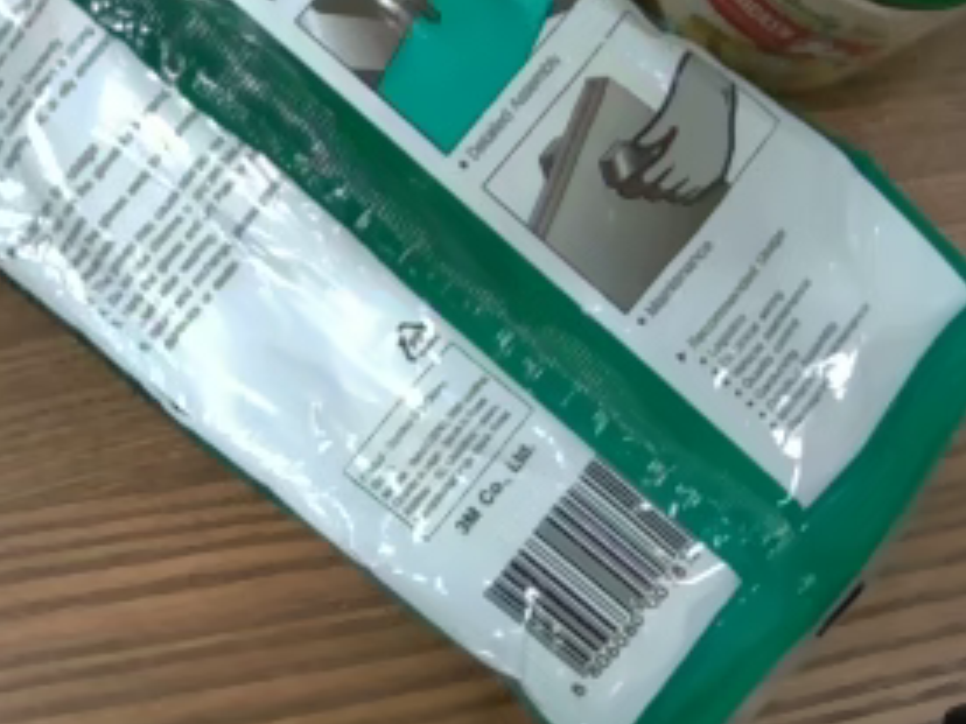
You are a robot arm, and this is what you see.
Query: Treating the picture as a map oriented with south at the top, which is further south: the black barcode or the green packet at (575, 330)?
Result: the green packet
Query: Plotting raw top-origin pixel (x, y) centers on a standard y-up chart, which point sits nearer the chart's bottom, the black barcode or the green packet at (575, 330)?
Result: the green packet
